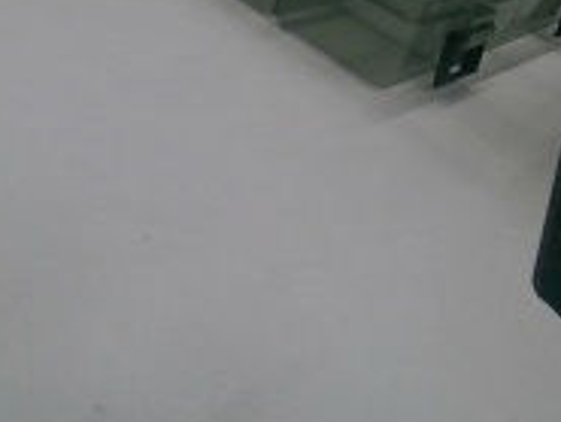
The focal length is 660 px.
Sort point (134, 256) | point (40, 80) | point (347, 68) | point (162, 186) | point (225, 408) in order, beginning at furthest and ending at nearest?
point (347, 68) → point (40, 80) → point (162, 186) → point (134, 256) → point (225, 408)

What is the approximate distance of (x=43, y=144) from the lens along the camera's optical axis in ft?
0.65

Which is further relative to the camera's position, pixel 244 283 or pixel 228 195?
pixel 228 195

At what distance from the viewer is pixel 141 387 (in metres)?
0.15

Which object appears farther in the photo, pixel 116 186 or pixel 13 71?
pixel 13 71

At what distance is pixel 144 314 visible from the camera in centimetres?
16.3

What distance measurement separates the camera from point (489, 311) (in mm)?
204

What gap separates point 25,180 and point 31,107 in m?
0.04

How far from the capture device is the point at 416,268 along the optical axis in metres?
0.21

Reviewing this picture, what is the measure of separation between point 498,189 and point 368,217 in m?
0.06

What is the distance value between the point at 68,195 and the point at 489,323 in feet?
0.40

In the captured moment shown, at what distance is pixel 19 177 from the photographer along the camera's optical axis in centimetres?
18.3

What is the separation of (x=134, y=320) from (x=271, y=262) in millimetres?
46

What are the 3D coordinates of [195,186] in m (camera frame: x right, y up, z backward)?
(-0.027, 0.008, -0.205)

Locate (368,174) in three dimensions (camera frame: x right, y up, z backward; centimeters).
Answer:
(2.9, 1.3, -23.6)

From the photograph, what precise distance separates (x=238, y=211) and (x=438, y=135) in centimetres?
10.2

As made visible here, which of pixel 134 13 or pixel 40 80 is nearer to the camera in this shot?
pixel 40 80

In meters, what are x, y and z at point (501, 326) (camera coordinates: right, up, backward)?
(0.059, -0.031, -0.201)

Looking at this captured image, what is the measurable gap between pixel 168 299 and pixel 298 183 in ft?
0.23

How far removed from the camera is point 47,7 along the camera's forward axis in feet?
0.85

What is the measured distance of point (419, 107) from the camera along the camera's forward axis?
0.28m

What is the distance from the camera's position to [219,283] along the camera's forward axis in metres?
0.18

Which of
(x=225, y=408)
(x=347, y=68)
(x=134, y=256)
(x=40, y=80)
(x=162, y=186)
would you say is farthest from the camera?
(x=347, y=68)
